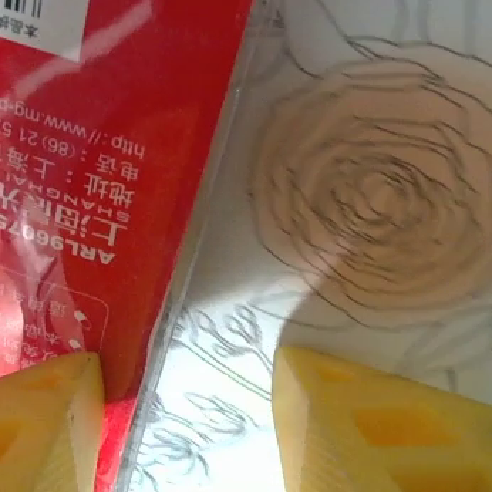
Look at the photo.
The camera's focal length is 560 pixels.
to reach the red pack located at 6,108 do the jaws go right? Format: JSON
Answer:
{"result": false}
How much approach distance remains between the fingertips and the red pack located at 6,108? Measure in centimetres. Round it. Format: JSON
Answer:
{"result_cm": 1}
